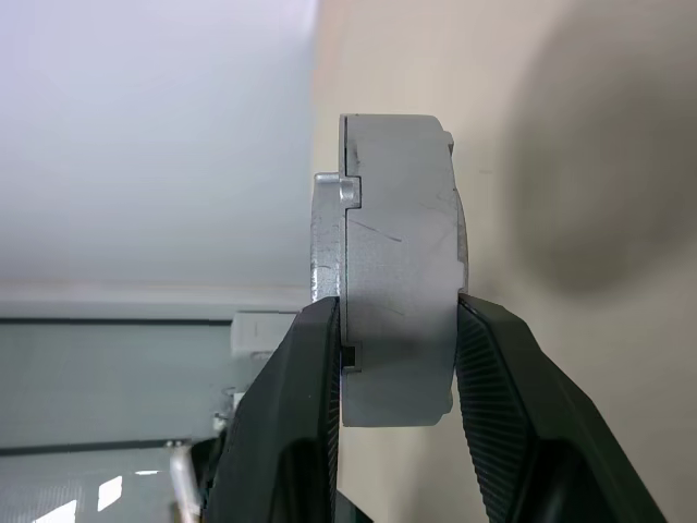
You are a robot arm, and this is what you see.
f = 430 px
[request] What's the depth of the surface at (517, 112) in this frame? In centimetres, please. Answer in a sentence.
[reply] Measured from the camera, the surface at (517, 112) is 18.1 cm away.
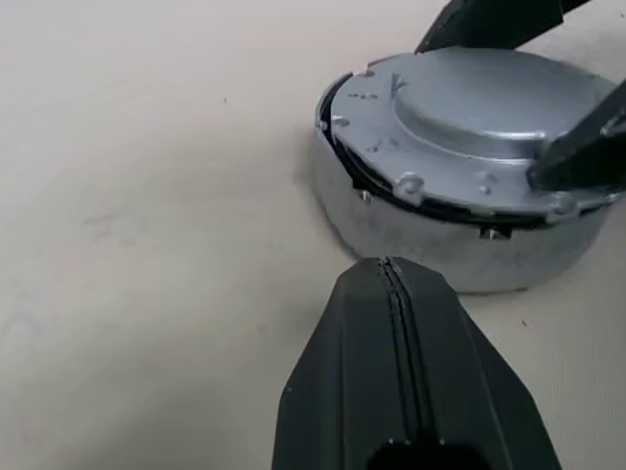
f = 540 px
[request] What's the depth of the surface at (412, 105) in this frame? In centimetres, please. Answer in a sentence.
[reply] Measured from the camera, the surface at (412, 105) is 13.9 cm away.
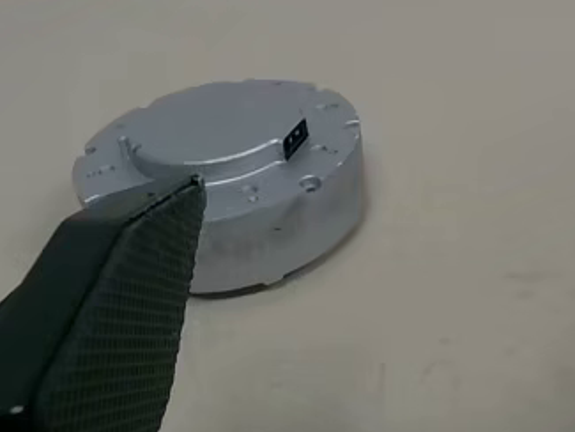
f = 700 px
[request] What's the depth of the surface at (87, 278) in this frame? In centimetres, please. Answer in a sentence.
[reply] Measured from the camera, the surface at (87, 278) is 7.1 cm away.
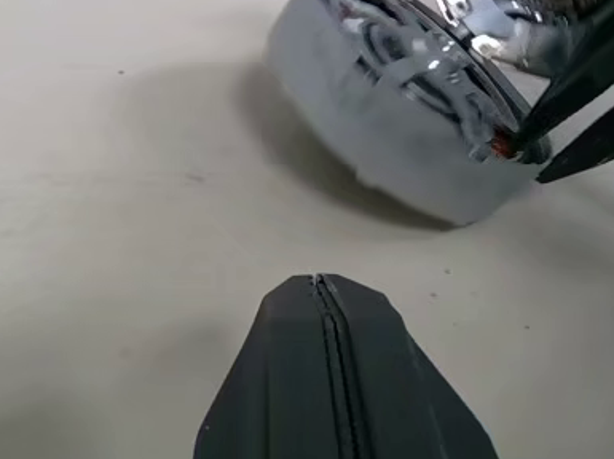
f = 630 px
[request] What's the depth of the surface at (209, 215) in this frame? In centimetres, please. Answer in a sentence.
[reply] Measured from the camera, the surface at (209, 215) is 15.4 cm away.
